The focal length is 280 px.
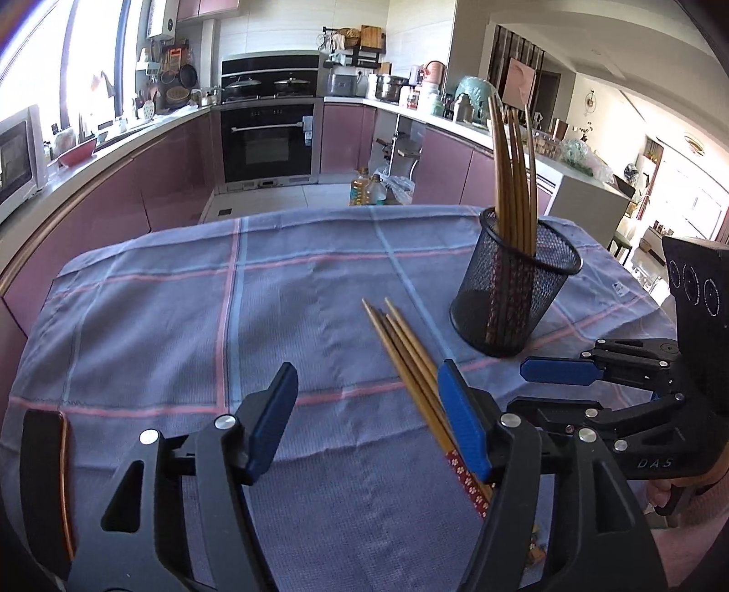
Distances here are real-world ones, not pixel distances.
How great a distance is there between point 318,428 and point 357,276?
14.9 cm

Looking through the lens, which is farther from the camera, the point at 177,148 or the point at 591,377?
the point at 177,148

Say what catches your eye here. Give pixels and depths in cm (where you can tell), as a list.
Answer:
- black mesh holder (515,292)
- oven (269,141): 188.4 cm
- blue checked cloth (182,319): 19.7 cm

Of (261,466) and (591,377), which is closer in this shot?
(261,466)

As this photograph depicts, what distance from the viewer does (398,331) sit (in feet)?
0.717

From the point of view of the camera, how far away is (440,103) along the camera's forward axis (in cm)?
121.8

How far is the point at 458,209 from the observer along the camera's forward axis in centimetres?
38.6

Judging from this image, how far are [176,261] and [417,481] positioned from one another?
294 millimetres

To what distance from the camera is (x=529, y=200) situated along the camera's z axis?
0.199 meters

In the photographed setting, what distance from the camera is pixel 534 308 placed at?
0.587 feet

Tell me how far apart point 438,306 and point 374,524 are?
7.35 inches

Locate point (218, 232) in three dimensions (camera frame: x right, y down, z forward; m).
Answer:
(-0.172, -0.072, 0.287)

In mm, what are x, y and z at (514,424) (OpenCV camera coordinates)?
(44, 39, 70)

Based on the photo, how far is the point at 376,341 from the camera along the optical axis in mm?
210

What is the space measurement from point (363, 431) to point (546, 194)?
78.2 centimetres

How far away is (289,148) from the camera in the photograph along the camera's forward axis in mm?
1973

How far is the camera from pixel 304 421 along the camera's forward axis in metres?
0.156

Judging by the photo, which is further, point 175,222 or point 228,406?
point 175,222
